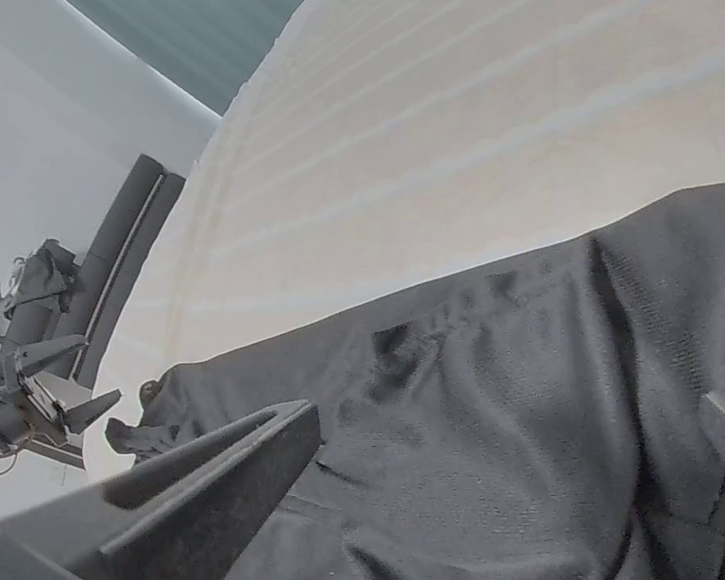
Query: Point (151, 137): how much farther than point (589, 448)?
[a] 101cm
[b] 217cm
Result: [b]
Query: How far off is point (489, 492) from whoever took this picture?
[a] 15cm
[b] 22cm
[c] 32cm
Result: [a]
Query: Point (342, 72) — depth?
[a] 51cm
[b] 33cm
Result: [a]
Query: How far are point (421, 571) and point (151, 137) from each other?
[a] 475cm
[b] 81cm
[c] 146cm
[d] 263cm
Result: [d]
Query: Tell me which of point (214, 69) and point (132, 313) sits nearer to the lens.
[a] point (214, 69)
[b] point (132, 313)
Result: [b]
